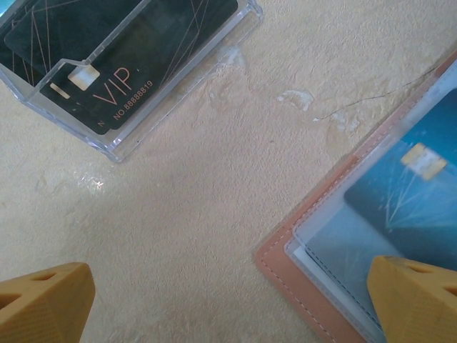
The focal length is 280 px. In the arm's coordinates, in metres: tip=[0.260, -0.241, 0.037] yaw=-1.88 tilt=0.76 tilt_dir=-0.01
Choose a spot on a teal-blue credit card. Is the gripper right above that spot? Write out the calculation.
Teal-blue credit card: at (410, 192)
Going straight down, the gripper lands at: (242, 266)
Offset right in the image ≈ 0.062 m
Offset up in the image ≈ 0.026 m
Image right, in the arm's axes = (cos(yaw), sin(yaw)) = (cos(-1.88), sin(-1.88)) = (-0.304, -0.953)
Image up, in the arm's axes = (-sin(yaw), cos(yaw)) = (0.953, -0.304)
Move = offset right × image right + offset up × image up = 0.062 × (-0.304, -0.953) + 0.026 × (0.953, -0.304) = (0.006, -0.067) m
New position = tip + move = (0.260, -0.241) + (0.006, -0.067) = (0.266, -0.308) m
Length of the move = √(0.006² + (-0.067)²) = 0.067 m
Lined up (within 0.02 m)? 0.067 ≥ 0.02, so no
